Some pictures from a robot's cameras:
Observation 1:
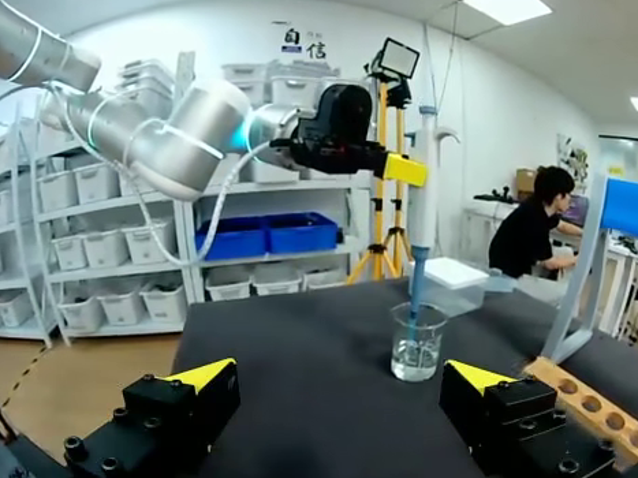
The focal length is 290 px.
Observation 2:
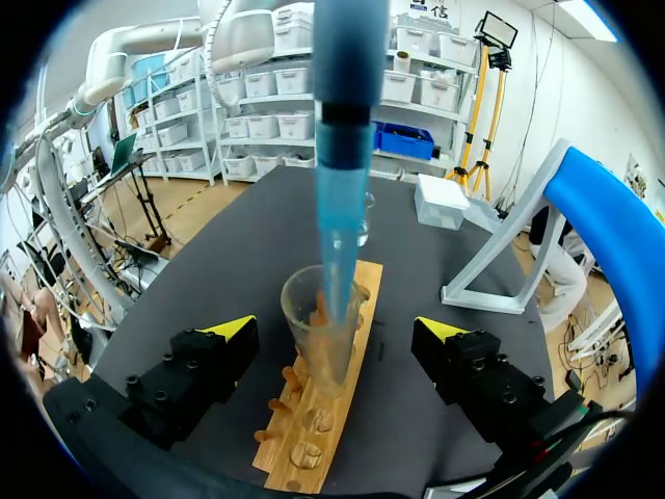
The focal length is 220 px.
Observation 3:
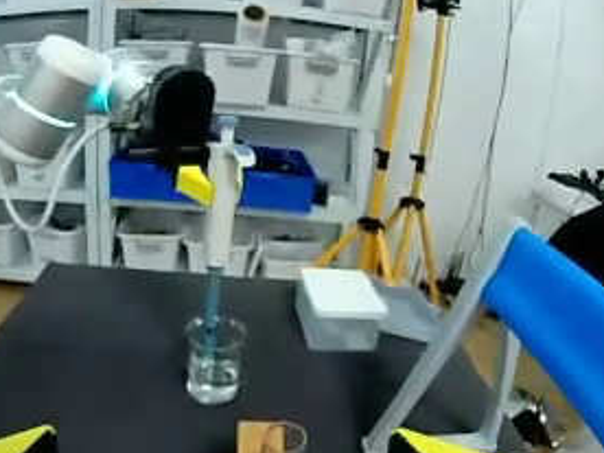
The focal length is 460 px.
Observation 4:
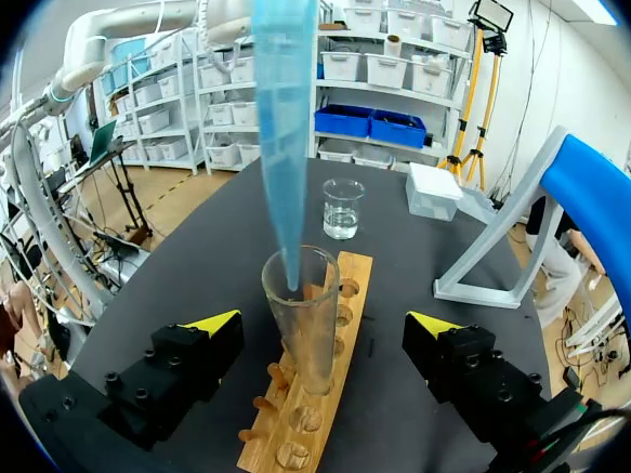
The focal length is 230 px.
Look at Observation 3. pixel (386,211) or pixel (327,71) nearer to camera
pixel (327,71)
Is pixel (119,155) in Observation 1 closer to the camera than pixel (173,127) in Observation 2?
yes
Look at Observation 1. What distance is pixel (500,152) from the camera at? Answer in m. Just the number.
2.65
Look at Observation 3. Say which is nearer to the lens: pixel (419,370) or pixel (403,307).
pixel (419,370)
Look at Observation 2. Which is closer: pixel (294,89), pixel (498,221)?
pixel (498,221)
